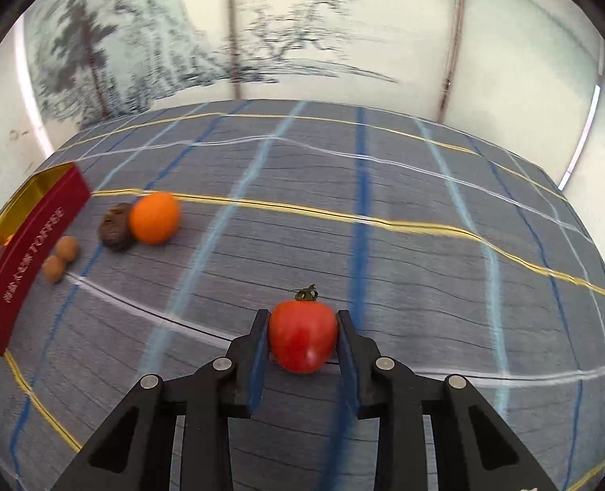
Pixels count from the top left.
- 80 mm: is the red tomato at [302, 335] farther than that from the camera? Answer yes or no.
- Yes
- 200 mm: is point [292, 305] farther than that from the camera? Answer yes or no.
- No
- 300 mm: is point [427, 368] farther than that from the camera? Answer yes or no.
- No
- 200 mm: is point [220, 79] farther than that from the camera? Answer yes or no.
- Yes
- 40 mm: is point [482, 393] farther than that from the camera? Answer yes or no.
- Yes
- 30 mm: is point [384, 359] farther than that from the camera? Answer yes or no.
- Yes
